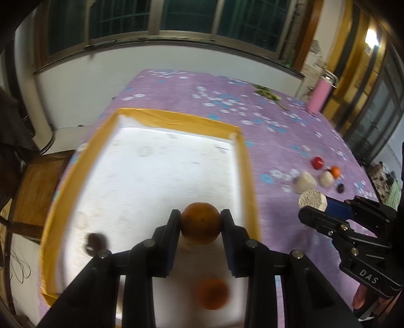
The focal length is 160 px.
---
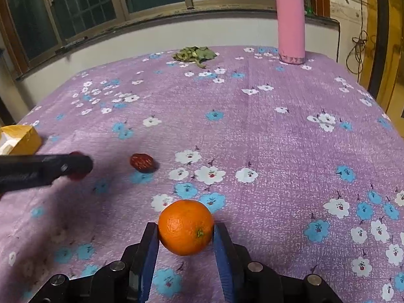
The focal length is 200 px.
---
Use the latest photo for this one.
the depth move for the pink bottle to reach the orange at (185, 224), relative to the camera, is closer
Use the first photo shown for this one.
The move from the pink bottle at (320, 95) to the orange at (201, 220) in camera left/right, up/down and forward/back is 527mm to the left, 371mm down and 353mm back.
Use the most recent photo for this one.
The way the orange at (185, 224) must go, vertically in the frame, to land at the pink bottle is up.
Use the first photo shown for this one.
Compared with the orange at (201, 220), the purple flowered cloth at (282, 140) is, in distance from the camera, farther.
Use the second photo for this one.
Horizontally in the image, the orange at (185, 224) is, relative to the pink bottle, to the left.
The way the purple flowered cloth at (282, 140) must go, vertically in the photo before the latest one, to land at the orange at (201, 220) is down.
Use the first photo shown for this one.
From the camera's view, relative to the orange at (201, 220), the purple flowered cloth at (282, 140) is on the right.
